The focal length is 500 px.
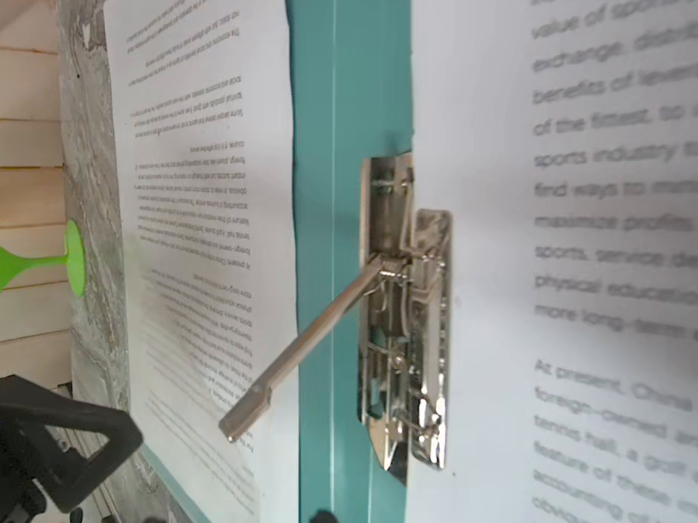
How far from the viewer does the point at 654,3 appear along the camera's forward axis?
111 millimetres

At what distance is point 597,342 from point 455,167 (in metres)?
0.05

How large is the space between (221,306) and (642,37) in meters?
0.19

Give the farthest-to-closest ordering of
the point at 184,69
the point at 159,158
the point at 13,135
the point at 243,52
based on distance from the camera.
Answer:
1. the point at 13,135
2. the point at 159,158
3. the point at 184,69
4. the point at 243,52

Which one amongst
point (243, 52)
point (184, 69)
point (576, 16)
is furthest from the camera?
point (184, 69)

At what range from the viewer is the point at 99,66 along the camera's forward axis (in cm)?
35.4

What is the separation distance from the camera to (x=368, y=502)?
18.4 cm

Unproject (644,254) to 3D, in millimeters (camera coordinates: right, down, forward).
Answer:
(55, -1, 117)

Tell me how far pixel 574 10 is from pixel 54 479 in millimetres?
243

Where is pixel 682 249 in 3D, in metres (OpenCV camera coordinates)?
(0.060, -0.002, 0.113)

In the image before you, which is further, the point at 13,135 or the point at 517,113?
the point at 13,135

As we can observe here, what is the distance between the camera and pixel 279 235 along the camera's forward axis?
0.21 meters

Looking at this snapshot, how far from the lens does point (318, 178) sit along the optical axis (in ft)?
0.61

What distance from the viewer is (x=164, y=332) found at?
1.013 feet

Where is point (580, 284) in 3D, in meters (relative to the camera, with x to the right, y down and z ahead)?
(0.048, 0.005, 0.126)

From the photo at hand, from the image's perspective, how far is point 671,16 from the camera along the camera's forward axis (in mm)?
110

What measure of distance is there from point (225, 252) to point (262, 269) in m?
0.03

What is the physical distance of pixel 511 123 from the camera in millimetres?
132

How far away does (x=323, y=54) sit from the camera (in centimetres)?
17.6

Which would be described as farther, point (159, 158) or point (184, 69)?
point (159, 158)

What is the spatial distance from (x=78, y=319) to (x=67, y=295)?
12.0 cm

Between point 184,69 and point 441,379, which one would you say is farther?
point 184,69

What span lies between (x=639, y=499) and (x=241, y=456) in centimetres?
17.5
